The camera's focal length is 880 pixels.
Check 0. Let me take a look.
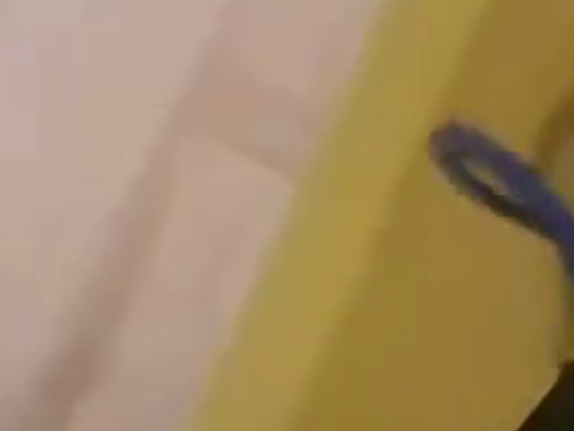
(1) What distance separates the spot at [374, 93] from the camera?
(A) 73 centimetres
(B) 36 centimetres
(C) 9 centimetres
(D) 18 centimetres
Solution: D
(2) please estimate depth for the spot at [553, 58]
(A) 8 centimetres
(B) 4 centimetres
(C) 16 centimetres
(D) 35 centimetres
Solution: C
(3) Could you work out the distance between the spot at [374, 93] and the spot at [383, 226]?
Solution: 3 centimetres
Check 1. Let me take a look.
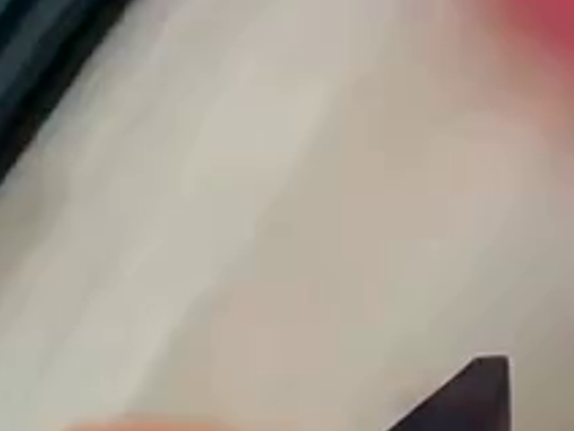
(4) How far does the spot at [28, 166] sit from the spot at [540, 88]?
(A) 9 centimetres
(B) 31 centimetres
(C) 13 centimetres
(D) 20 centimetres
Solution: C
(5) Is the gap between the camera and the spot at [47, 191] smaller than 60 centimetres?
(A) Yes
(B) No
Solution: A
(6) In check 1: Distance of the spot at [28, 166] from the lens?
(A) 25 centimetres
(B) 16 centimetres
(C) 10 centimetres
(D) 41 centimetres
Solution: A
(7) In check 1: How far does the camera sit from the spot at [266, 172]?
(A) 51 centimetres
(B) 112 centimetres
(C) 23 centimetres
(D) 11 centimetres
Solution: C
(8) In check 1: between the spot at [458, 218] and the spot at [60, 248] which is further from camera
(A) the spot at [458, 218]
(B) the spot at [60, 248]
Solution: B
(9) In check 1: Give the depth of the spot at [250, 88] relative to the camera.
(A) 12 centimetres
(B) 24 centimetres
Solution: B
